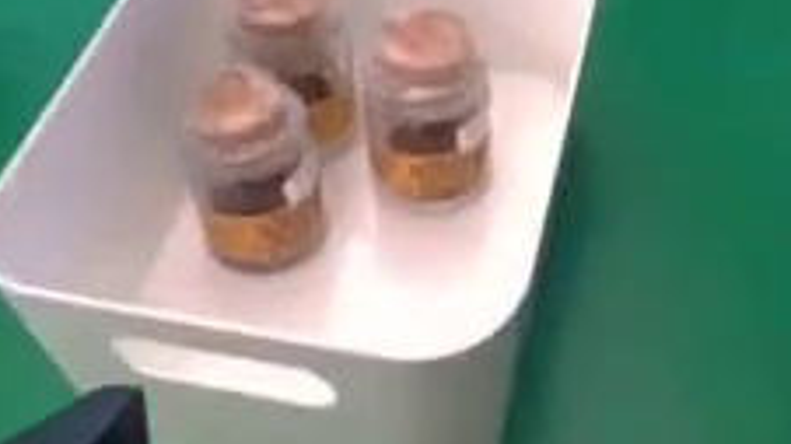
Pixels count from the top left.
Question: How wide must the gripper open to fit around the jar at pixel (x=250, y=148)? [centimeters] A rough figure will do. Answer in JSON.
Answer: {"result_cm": 4}

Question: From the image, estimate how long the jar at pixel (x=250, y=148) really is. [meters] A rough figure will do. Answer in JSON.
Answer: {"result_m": 0.07}

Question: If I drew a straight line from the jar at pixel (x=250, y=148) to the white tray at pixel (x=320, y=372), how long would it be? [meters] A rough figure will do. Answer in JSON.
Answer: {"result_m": 0.10}

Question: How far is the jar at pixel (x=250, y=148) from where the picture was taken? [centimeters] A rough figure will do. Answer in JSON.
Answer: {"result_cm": 33}

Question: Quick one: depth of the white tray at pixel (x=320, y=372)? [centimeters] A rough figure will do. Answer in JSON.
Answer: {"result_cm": 26}

